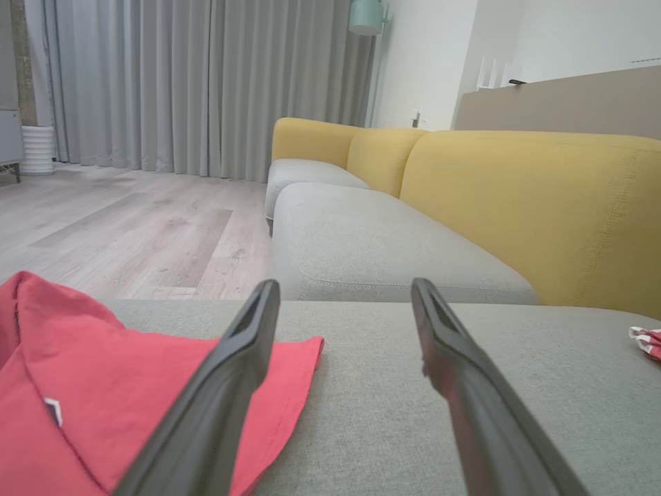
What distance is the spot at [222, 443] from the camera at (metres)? 0.056 m
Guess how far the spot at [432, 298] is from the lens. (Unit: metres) 0.095 m
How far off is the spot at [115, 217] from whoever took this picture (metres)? 1.877 m
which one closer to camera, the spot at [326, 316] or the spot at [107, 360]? the spot at [107, 360]
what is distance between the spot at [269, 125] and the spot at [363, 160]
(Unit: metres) 1.573 m
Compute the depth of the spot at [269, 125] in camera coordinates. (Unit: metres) 3.477 m
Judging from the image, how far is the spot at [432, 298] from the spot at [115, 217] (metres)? 2.160 m
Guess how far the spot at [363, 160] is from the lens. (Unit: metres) 2.316 m
